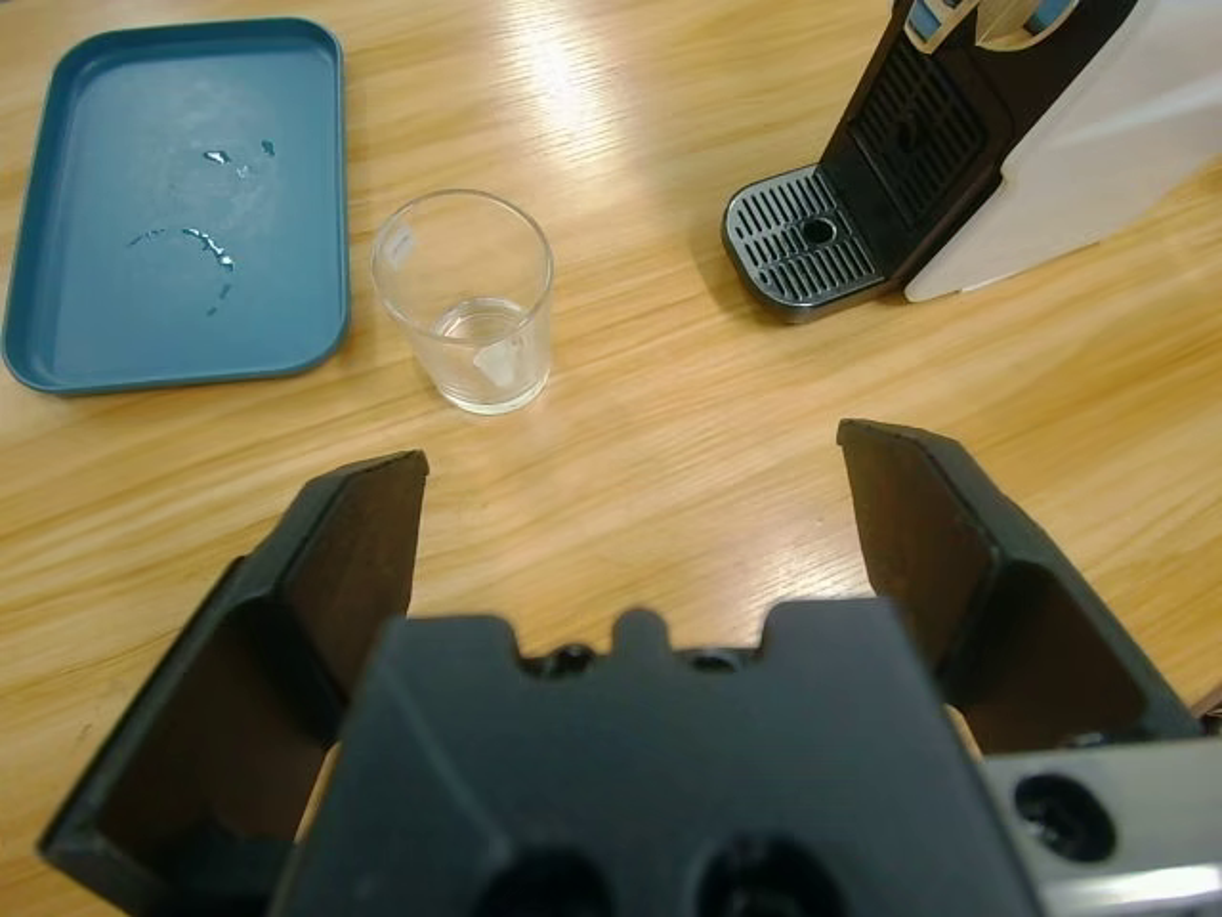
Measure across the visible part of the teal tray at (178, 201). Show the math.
True size ≈ 17.1 cm
Opposite edges: (23, 211), (345, 201)
Size in the image = sqrt((345 - 23)^2 + (211 - 201)^2) = 322 px
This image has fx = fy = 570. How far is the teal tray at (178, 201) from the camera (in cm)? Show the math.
Distance from the camera = focal length * true size / size in the image = 570 * 17.1 / 322 = 30.3 cm
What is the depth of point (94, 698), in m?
0.249
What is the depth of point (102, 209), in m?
0.304
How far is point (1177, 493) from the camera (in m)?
0.334
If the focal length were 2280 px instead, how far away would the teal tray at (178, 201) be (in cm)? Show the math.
Distance from the camera = focal length * true size / size in the image = 2280 * 17.1 / 322 = 121.1 cm
